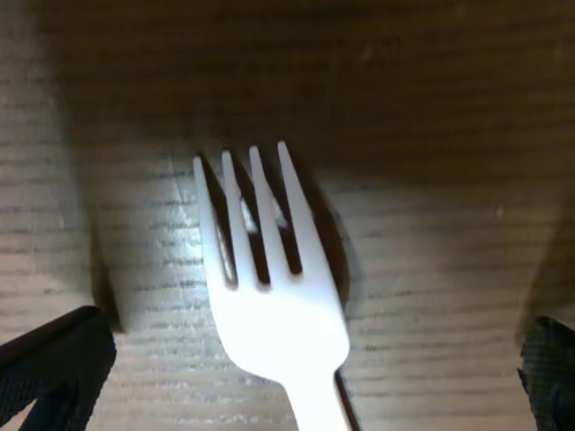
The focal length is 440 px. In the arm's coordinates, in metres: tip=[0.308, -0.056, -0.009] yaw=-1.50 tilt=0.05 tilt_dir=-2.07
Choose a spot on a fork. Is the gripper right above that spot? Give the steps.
Fork: pixel (280, 318)
Going straight down, the gripper lands at: (312, 347)
Gap right in the picture ≈ -0.007 m
Gap up in the picture ≈ 0.009 m
Picture right, in the arm's axes = (cos(yaw), sin(yaw)) = (cos(-1.50), sin(-1.50)) = (0.071, -0.997)
Picture up, in the arm's axes = (-sin(yaw), cos(yaw)) = (0.997, 0.071)
Move = gap right * picture right + gap up * picture up = -0.007 * (0.071, -0.997) + 0.009 * (0.997, 0.071) = (0.008, 0.008) m
Goal = tip + move = (0.308, -0.056) + (0.008, 0.008) = (0.316, -0.048) m
Distance to move = sqrt(0.008^2 + 0.008^2) = 0.011 m
Lined up (within 0.02 m)? 0.011 < 0.02, so yes
